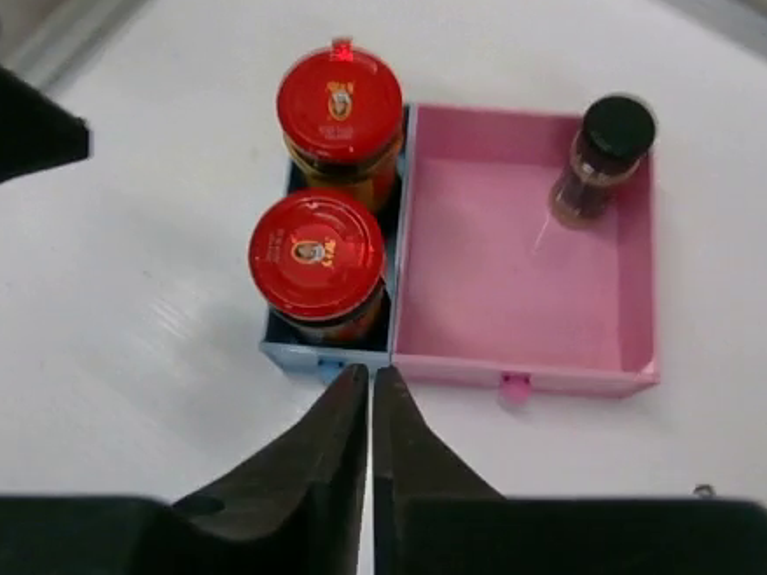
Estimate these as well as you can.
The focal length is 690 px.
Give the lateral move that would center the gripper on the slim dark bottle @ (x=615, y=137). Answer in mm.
125 mm to the right.
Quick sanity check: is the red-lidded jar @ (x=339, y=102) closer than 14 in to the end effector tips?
Yep.
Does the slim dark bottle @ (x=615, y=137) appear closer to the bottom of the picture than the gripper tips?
Nope.
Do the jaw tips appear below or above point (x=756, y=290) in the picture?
Below.
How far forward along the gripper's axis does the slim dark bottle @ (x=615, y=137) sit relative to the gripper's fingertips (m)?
Roughly 0.229 m.
